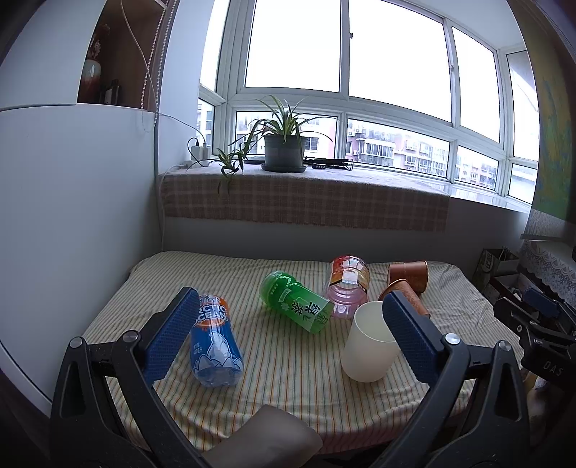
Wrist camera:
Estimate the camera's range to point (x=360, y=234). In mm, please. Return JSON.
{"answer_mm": 623}
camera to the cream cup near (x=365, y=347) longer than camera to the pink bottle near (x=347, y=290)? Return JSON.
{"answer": false}
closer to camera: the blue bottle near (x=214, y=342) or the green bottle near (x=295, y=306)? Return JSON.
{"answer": "blue bottle"}
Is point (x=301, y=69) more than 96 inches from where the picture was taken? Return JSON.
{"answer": false}
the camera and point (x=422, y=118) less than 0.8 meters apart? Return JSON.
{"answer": false}
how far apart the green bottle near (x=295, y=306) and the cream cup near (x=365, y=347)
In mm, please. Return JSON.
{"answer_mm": 132}
